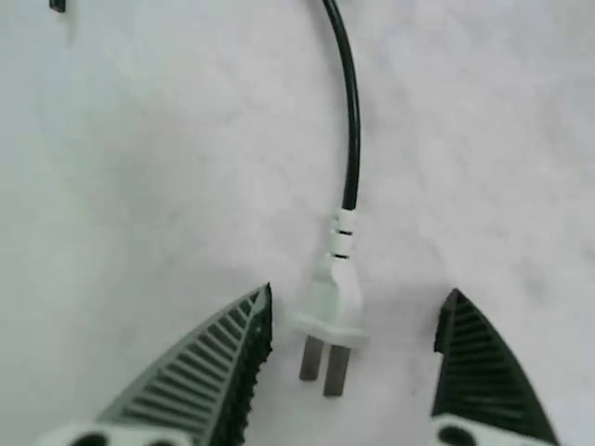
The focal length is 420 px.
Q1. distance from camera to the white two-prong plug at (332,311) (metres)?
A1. 0.14

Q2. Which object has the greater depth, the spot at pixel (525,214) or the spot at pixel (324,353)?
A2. spot at pixel (324,353)

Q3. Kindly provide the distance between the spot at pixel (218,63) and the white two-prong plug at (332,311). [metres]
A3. 0.09

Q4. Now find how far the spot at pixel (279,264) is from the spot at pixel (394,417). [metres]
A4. 0.06

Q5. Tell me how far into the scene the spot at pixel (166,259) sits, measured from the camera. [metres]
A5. 0.16

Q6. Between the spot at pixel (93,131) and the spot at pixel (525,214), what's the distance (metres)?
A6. 0.15

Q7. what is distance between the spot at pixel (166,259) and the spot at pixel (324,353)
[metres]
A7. 0.07

